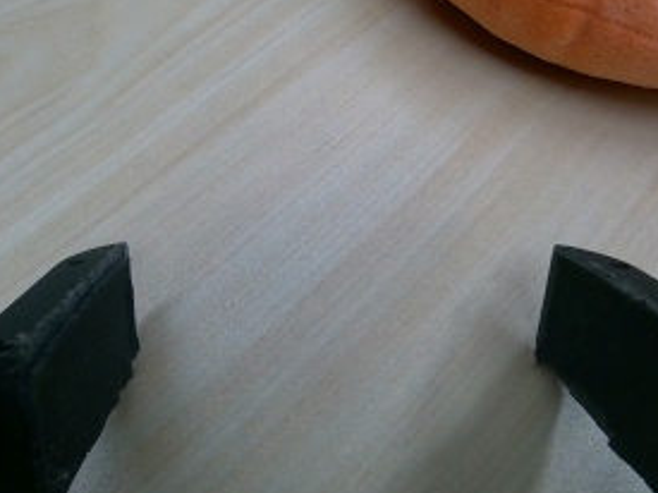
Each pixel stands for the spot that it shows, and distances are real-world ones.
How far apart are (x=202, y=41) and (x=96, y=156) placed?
4.6 cm

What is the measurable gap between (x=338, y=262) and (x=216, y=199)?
0.033 metres

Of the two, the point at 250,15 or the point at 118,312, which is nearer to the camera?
the point at 118,312

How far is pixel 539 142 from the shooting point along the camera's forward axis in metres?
0.135

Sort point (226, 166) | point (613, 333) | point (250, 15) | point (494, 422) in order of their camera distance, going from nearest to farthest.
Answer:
point (613, 333) → point (494, 422) → point (226, 166) → point (250, 15)

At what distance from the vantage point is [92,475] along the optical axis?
0.094 m

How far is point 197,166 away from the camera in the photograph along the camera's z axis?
12.5cm

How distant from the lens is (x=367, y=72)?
0.467 ft

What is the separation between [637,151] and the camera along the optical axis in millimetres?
134

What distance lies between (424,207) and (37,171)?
0.310 ft

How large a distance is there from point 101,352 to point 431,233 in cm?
7.5

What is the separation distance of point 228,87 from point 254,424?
0.285 ft

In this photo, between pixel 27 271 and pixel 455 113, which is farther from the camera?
pixel 455 113

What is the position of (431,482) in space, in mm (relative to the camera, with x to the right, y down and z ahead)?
(19, 43, 97)

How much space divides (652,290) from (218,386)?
0.248ft

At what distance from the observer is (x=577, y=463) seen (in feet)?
0.329

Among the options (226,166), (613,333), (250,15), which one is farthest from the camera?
(250,15)

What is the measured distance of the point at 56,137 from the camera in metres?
0.127

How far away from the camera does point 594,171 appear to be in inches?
5.17

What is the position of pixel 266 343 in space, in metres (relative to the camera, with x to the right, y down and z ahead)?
(-0.013, 0.020, 0.107)

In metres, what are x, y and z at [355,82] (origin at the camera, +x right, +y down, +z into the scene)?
(0.007, -0.044, 0.140)

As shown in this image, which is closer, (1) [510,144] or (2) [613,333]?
(2) [613,333]

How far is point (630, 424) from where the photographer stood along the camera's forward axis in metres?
0.076
